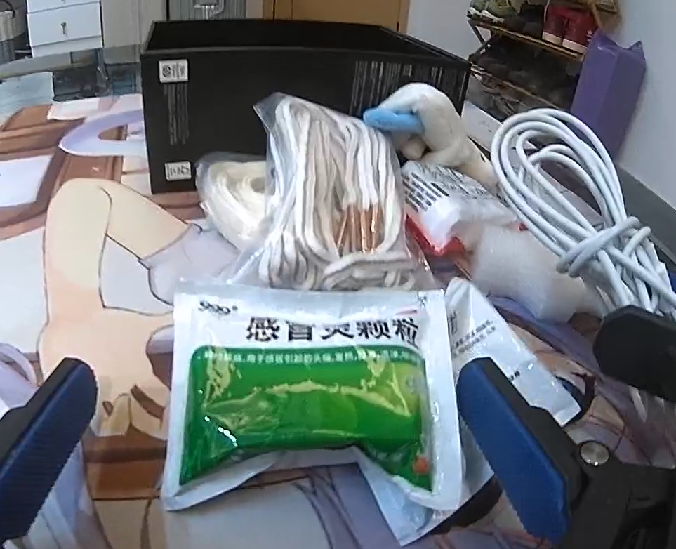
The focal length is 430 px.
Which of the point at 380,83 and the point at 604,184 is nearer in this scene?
the point at 604,184

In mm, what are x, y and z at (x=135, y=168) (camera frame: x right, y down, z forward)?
(-115, -59, 220)

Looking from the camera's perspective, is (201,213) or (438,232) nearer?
(438,232)

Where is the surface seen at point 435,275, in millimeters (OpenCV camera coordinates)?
(42, 1, 184)

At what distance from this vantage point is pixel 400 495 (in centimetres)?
9.9

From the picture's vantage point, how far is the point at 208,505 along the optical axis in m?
0.096

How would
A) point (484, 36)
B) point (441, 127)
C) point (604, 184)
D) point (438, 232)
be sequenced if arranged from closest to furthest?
point (604, 184) → point (438, 232) → point (441, 127) → point (484, 36)

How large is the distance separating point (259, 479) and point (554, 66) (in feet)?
6.109

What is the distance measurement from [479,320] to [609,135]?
154.7cm

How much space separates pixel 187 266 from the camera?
16.6cm

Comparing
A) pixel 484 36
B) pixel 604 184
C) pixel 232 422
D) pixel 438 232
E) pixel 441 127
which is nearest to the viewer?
pixel 232 422

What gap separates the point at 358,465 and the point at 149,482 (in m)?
0.056

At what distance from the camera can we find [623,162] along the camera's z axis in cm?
137.4

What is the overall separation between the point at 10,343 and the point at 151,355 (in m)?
0.054

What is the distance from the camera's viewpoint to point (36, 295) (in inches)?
5.38

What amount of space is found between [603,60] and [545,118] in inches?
54.93

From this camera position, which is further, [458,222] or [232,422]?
[458,222]

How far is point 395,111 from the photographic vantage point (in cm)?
19.1

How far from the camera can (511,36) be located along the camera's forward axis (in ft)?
4.844

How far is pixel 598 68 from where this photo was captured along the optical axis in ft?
3.659

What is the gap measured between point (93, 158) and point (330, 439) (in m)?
0.222

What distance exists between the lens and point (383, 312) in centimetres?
12.9

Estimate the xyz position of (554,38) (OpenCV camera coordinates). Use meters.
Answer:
(0.834, -0.830, 1.270)
